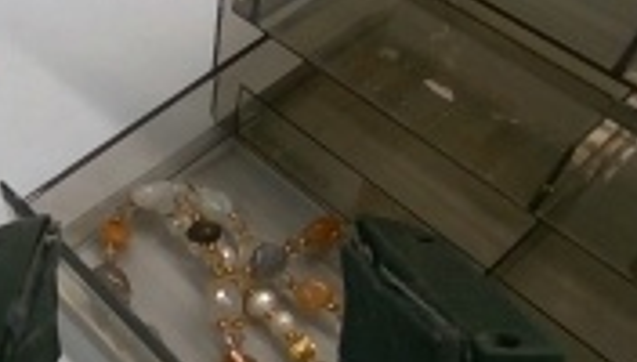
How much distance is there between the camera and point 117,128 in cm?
21.0

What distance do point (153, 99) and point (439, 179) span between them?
88 millimetres

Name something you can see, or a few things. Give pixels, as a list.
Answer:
- beaded bracelet [240,298]
- lowest drawer [182,345]

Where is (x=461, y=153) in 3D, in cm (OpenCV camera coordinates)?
(2.6, -0.5, 16.2)

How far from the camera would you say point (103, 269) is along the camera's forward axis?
0.176 m

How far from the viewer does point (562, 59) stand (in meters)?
0.139

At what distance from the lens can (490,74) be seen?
0.150 m

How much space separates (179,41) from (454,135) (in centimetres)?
10.5

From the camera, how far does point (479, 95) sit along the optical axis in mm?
154

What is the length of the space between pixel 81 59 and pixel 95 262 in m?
0.074

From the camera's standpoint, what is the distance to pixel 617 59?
133 millimetres

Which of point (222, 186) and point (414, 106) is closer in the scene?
point (414, 106)

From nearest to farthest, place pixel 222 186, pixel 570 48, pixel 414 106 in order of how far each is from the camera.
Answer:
pixel 570 48 → pixel 414 106 → pixel 222 186

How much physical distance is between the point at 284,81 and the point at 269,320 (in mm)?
58

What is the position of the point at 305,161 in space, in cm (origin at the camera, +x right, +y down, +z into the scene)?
(-0.4, -0.5, 19.4)

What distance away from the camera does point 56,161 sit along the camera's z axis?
0.654 ft

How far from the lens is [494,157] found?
158mm

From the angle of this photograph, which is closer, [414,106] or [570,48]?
[570,48]
